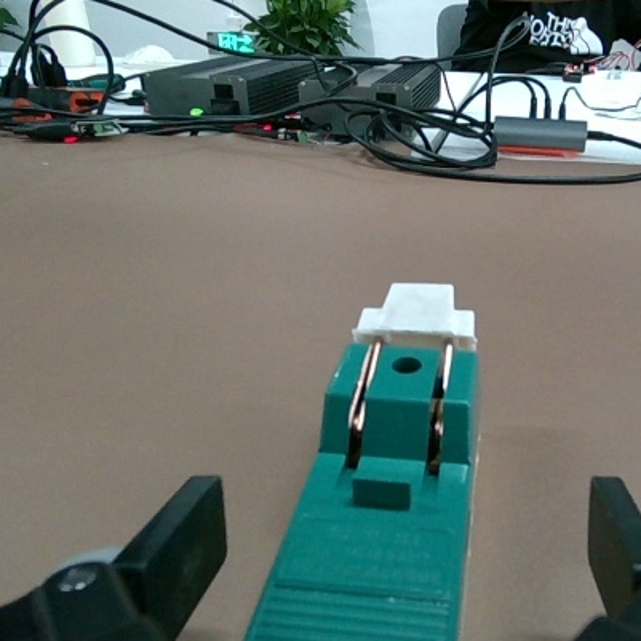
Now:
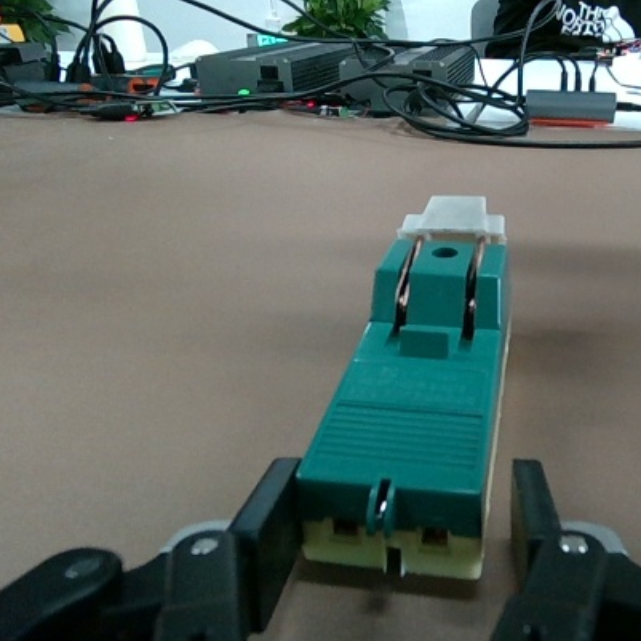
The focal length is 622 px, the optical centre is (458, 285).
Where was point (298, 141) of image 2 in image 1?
[252, 171]
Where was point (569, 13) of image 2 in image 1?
[537, 23]
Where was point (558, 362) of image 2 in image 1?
[534, 472]
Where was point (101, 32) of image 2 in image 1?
[40, 42]
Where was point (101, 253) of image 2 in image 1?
[19, 320]
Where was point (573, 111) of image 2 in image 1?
[542, 139]
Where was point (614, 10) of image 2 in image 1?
[582, 21]
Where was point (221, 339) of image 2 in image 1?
[150, 443]
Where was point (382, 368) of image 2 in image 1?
[331, 527]
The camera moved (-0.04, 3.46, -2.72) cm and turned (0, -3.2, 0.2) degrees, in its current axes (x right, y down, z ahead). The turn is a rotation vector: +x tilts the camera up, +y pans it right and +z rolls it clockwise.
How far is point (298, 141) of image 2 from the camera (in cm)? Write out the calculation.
Match in image 1: (252, 171)
Lens distortion: small
With the camera's turn undone = (252, 171) rotated by (0, 3.2, -0.2) degrees = (290, 174)
Disparity in y = 174 − 141 = 33 px
Pixels from centre = 174 − 285 = -111 px
Depth = (focal length × move down − pixels from centre × move ahead) / disparity = (622 × 3.46 − (-111) × (-2.72)) / 33 = (2152.12 − 301.92) / 33 = 1850.2 / 33 = 56.1 cm
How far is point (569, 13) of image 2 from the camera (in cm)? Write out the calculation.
Match in image 1: (537, 23)
Lens distortion: small
With the camera's turn undone = (537, 23) rotated by (0, 3.2, -0.2) degrees = (572, 20)
Disparity in y = 20 − 13 = 7 px, too small to triangulate
Depth by eye ≈ 160.2 cm
